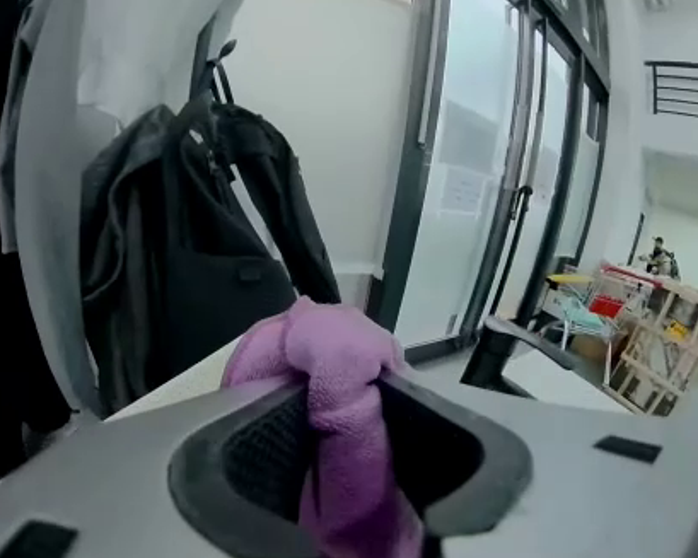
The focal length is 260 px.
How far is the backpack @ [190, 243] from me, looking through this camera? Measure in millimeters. 253 millimetres
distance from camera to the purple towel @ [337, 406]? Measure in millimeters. 94 millimetres
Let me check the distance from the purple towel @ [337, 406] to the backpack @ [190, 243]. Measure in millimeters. 248 millimetres
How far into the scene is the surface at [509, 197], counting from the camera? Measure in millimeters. 1381 millimetres
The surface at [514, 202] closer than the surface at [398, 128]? no
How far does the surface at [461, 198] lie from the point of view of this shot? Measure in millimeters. 1253 millimetres
